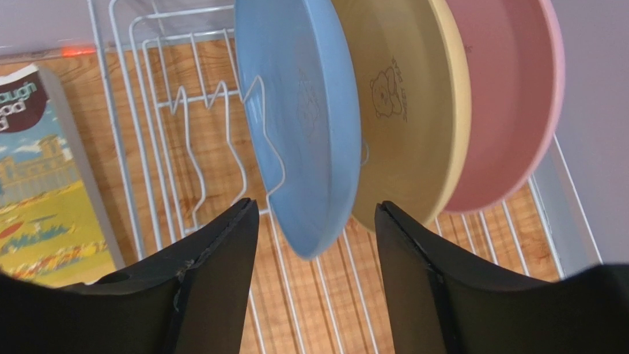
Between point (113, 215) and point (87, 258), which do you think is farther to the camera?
point (113, 215)

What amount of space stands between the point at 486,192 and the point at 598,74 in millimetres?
223

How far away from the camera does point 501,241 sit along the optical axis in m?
0.38

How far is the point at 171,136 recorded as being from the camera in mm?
323

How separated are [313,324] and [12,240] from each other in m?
0.24

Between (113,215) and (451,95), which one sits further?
(113,215)

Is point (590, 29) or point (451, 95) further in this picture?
point (590, 29)

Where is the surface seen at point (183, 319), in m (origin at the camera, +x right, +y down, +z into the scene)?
(-0.025, 0.027, 0.071)

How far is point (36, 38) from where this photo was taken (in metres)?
0.29

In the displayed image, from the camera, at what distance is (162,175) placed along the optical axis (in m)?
0.28

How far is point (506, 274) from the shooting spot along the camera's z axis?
0.07 metres

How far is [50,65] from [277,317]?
28.9 cm

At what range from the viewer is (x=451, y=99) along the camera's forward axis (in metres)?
0.18

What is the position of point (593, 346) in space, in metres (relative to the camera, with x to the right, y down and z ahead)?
(0.026, 0.016, 0.035)

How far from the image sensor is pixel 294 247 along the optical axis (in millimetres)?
252

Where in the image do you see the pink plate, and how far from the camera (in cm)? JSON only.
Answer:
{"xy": [504, 79], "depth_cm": 22.9}

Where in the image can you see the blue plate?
(297, 105)

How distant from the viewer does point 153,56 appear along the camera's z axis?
32.9 centimetres

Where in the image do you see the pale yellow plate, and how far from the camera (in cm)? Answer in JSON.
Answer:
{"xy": [401, 105], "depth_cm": 25.0}

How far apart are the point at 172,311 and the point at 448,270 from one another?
0.05 metres
